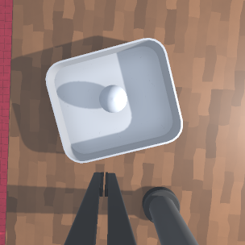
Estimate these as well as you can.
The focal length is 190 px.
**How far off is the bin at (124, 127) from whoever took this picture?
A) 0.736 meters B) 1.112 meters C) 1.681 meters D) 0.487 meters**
D)

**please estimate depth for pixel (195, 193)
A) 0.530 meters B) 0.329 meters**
A)

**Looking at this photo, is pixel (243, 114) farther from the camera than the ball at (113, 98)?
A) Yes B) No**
A)

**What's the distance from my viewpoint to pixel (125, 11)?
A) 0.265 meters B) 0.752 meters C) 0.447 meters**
C)

